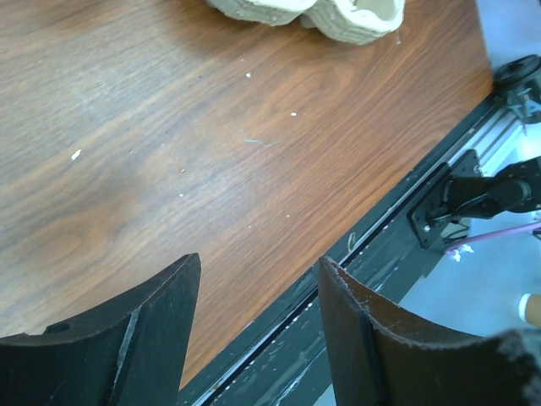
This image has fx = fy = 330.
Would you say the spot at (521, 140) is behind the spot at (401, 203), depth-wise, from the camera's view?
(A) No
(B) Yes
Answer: B
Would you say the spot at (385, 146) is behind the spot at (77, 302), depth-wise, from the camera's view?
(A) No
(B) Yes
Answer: B
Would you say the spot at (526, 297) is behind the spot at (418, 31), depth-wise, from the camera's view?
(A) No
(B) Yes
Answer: B
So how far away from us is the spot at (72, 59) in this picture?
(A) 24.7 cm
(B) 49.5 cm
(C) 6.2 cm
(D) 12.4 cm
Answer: A
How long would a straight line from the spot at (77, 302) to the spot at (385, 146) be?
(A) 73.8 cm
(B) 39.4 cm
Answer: B
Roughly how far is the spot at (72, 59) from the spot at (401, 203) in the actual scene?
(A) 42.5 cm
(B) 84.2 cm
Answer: A
